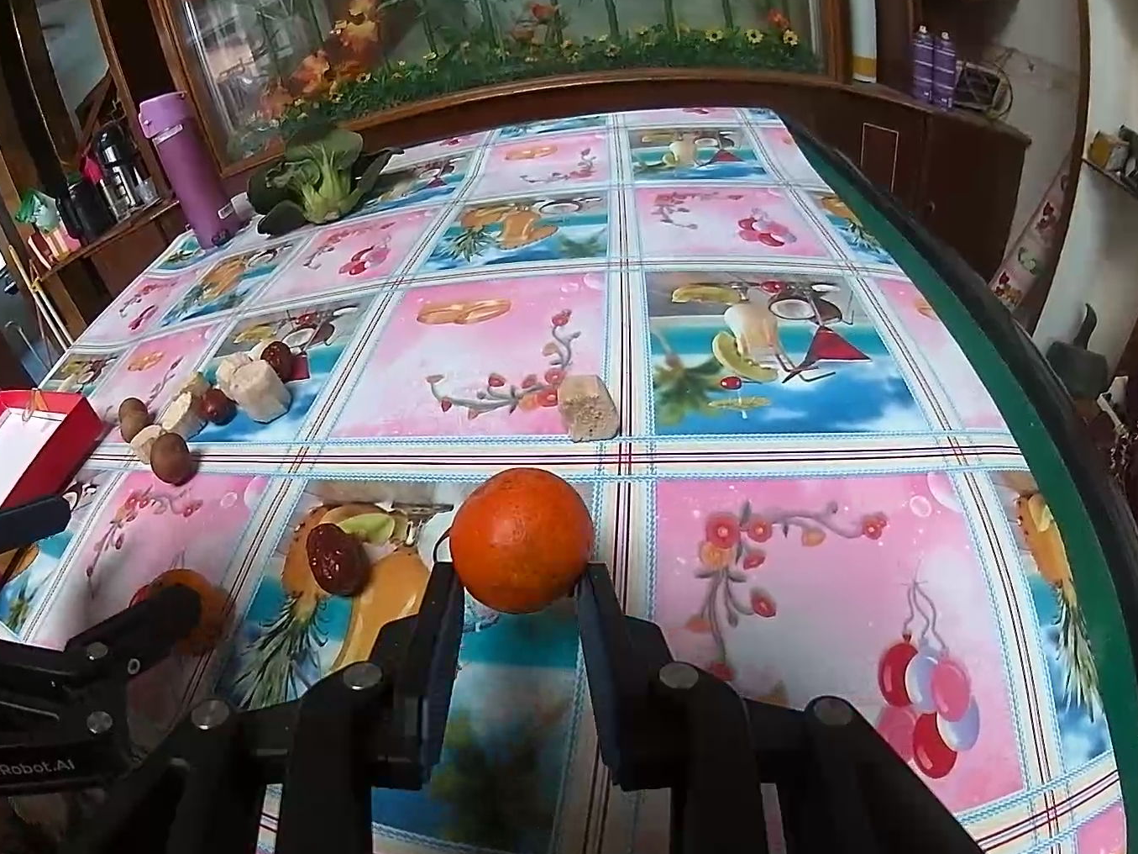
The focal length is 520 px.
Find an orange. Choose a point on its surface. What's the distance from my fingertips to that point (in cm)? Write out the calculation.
Where the fingertips would meet: at (524, 585), depth ~ 12.9 cm
Orange: at (523, 533), depth ~ 10.5 cm
Ahead = object depth - fingertip depth = 10.5 - 12.9 = -2.4 cm
Right of the fingertips ~ 0.0 cm
Down from the fingertips ~ -1.8 cm
Distance = sqrt(ahead**2 + right**2 + down**2) = sqrt((-2.4)**2 + 0.0**2 + (-1.8)**2) = 3.0 cm
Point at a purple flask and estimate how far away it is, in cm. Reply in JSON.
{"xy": [169, 123], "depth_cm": 41.4}
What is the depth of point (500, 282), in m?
0.297
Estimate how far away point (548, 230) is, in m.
0.342
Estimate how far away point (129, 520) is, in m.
0.216
